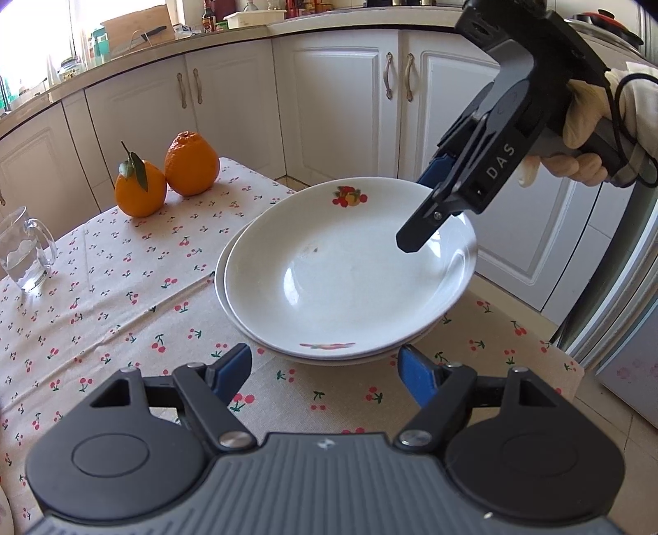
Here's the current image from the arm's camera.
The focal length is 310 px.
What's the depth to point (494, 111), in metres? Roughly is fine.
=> 0.14
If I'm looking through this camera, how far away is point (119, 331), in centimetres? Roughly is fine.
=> 23
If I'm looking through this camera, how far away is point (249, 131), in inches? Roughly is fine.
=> 46
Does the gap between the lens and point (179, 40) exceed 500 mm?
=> yes
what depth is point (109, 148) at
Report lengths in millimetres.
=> 808
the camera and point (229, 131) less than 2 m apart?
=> yes
